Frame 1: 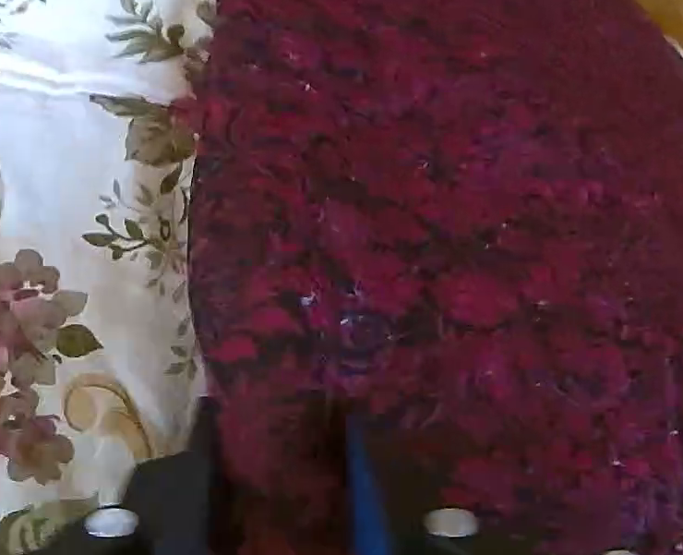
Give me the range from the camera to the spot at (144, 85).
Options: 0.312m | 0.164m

0.164m

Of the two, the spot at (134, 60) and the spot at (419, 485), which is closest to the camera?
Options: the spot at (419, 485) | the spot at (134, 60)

the spot at (419, 485)

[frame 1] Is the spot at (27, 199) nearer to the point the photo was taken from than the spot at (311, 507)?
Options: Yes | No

No

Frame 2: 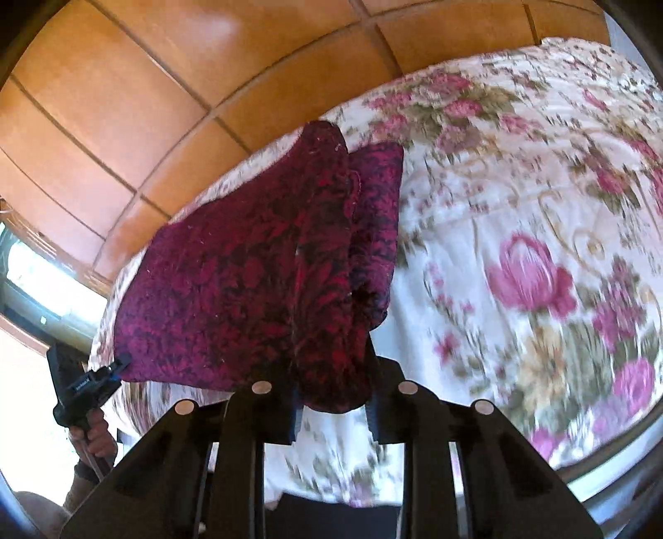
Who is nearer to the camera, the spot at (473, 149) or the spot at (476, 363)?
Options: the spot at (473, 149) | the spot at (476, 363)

the spot at (476, 363)

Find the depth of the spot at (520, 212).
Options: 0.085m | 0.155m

0.155m

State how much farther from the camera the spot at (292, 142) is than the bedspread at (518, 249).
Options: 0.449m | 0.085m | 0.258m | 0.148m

0.258m

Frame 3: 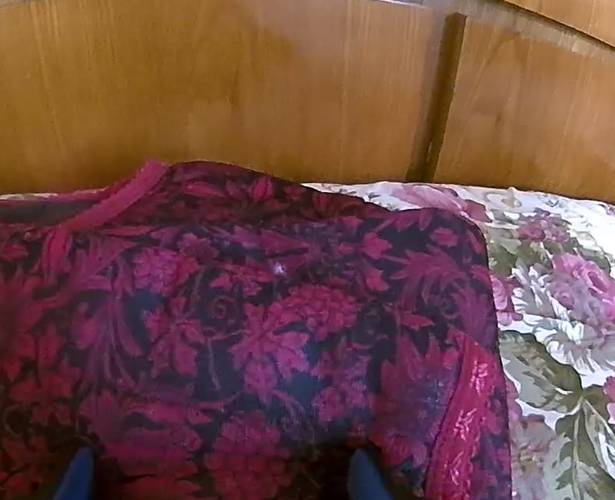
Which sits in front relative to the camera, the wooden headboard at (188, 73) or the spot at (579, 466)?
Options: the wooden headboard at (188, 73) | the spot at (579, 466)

the spot at (579, 466)

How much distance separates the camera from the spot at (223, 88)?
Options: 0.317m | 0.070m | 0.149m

0.317m

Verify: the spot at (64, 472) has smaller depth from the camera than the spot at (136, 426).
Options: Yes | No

Yes

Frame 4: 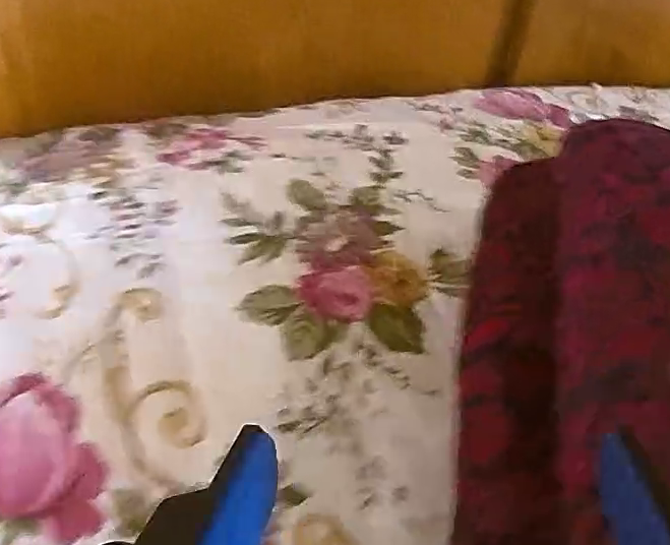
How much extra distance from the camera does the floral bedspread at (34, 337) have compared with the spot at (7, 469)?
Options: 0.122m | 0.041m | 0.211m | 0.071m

0.041m

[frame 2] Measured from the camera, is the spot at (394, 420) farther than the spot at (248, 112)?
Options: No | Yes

No

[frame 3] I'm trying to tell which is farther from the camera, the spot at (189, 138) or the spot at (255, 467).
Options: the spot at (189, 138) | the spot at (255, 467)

the spot at (189, 138)

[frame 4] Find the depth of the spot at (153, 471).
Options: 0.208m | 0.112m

0.208m

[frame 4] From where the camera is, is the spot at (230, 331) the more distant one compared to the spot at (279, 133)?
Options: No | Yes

No

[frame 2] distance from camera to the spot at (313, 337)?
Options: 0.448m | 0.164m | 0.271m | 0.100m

0.100m

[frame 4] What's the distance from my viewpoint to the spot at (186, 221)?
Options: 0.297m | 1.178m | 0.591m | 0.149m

0.297m

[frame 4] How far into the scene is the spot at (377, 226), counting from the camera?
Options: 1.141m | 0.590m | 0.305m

0.305m

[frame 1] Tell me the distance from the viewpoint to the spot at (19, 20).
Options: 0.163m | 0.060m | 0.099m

0.163m

